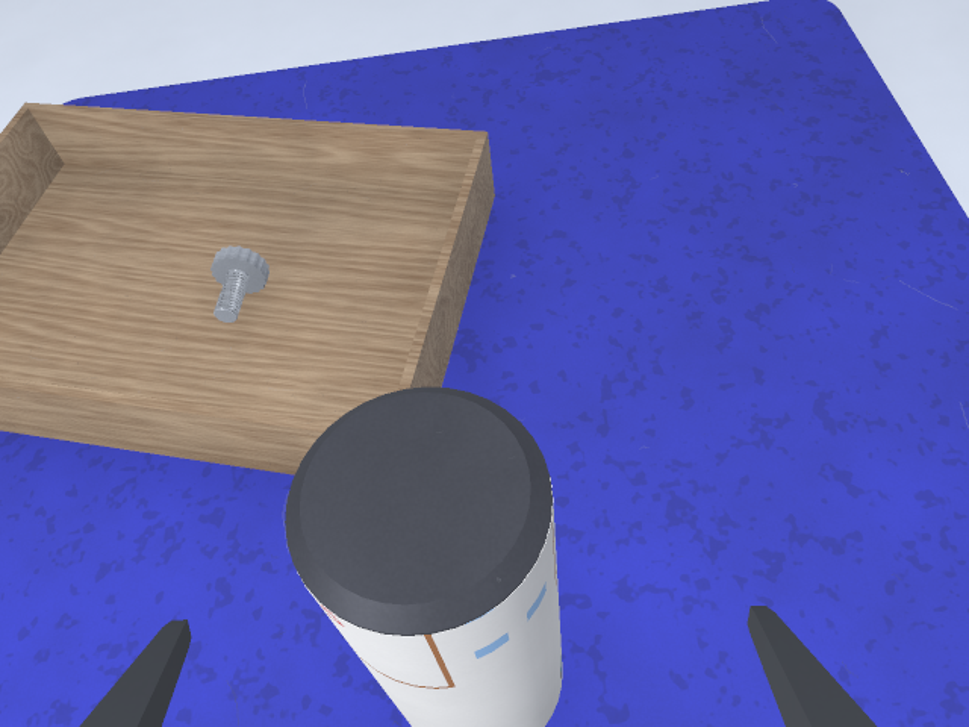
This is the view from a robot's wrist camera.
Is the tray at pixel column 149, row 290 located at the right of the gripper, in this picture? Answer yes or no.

no

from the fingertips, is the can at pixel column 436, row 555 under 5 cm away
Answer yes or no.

yes

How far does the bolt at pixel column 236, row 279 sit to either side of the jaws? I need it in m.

0.097 m left

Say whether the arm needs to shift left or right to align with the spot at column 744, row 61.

right

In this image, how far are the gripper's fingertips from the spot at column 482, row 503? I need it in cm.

~4.2 cm

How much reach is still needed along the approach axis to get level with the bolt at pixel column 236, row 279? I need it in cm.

~24.7 cm

